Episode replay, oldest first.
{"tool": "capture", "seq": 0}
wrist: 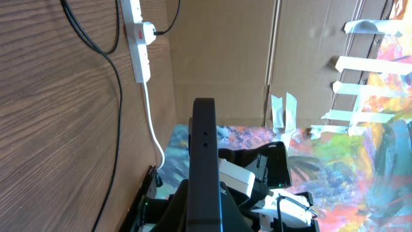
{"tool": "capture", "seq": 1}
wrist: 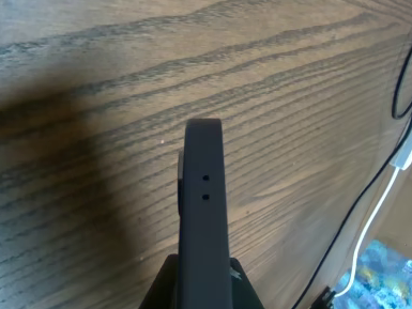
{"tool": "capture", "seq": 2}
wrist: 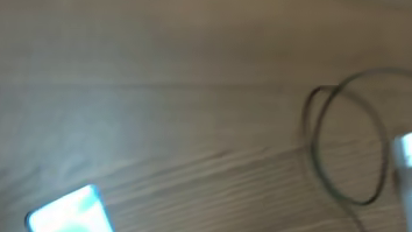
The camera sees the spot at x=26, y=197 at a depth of fifteen inches.
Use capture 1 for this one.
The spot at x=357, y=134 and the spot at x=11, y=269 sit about thirteen inches from each other.
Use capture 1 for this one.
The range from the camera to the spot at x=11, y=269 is four inches.
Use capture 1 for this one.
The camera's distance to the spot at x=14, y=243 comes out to four inches.
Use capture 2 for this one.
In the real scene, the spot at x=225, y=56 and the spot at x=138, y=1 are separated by five inches, point to point.
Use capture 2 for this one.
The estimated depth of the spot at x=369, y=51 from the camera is twenty-eight inches.
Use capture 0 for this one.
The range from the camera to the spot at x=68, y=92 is thirteen inches.
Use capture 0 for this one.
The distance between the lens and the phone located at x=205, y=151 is three inches.
